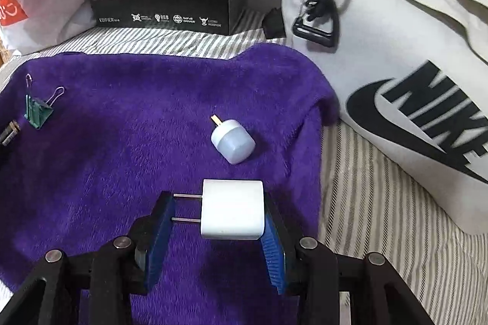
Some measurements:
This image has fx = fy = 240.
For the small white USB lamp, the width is 2.2 cm.
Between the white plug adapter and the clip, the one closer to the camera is the white plug adapter.
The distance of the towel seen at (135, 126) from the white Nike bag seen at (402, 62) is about 20.0 cm.
